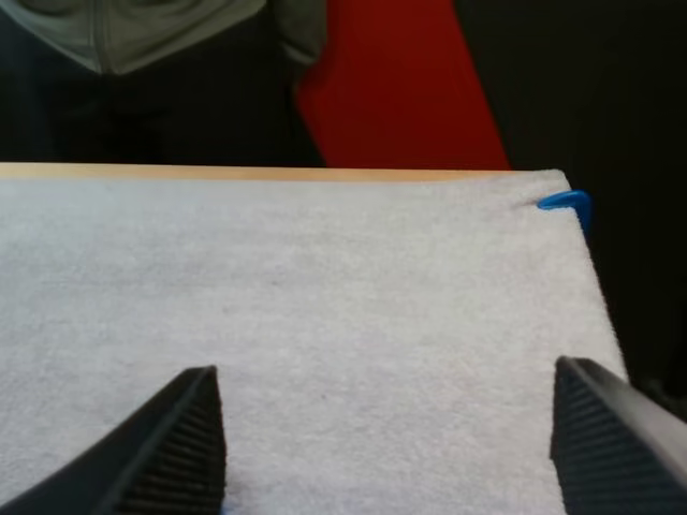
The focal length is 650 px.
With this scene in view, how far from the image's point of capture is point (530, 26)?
0.931m

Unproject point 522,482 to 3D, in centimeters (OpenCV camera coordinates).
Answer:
(10.9, 13.7, 42.1)

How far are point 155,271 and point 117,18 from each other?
0.363 metres

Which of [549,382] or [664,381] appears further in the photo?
[664,381]

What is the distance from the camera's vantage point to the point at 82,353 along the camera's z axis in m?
0.535

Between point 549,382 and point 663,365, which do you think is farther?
point 663,365

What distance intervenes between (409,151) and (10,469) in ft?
2.475

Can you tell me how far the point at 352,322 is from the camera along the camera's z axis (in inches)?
21.61

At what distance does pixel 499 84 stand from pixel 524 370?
0.604m

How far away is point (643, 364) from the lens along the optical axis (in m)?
1.138

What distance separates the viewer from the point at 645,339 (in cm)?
120.6

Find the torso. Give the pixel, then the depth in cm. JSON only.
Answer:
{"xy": [141, 32], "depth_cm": 80.0}

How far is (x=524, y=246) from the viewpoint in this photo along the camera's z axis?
626mm

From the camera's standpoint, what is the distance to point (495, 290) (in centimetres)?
57.5

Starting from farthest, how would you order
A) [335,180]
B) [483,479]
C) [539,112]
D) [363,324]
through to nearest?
[539,112]
[335,180]
[363,324]
[483,479]

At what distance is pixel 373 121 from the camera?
3.340ft

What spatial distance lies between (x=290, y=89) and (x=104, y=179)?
31.9 cm

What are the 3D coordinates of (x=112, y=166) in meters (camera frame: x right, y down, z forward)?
(-0.289, -0.122, 0.796)
